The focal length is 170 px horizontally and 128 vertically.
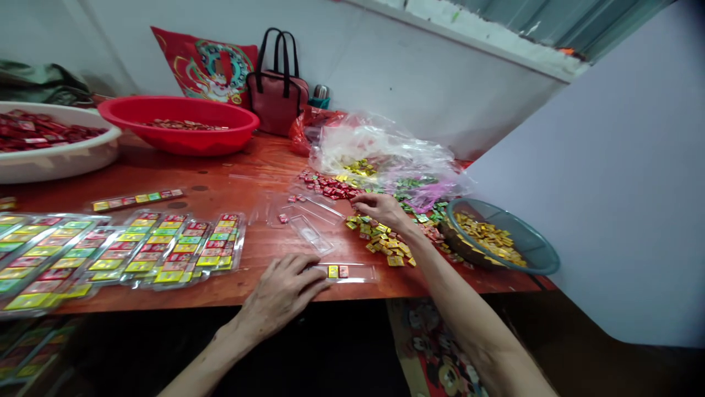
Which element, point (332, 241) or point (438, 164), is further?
point (438, 164)

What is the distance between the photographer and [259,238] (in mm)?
332

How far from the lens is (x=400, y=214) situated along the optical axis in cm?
31.9

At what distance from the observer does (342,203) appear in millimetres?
467

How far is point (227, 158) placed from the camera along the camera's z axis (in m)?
0.53

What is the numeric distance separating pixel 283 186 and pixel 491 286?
581 mm

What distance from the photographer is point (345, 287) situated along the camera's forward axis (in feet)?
0.98

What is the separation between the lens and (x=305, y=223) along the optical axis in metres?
0.38

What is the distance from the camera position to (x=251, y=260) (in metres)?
0.30

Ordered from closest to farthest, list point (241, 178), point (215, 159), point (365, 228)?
point (365, 228), point (241, 178), point (215, 159)

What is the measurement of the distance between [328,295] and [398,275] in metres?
0.15

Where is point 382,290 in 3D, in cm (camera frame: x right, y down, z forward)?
(6.9, 22.2, 31.2)

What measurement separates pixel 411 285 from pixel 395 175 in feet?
1.30

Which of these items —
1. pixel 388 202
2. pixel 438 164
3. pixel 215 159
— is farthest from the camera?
pixel 438 164

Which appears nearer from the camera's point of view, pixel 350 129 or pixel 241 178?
pixel 241 178

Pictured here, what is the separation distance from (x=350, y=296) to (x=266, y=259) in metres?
0.17

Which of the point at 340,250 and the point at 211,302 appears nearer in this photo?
the point at 211,302

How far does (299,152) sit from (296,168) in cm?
12.5

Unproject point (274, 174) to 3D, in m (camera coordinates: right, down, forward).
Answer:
(-0.204, -0.090, 0.502)

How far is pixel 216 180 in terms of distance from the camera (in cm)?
43.7

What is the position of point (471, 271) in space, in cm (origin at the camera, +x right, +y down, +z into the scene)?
(29.3, 22.3, 39.6)

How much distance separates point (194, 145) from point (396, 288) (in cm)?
63.4

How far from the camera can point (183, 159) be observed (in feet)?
1.57
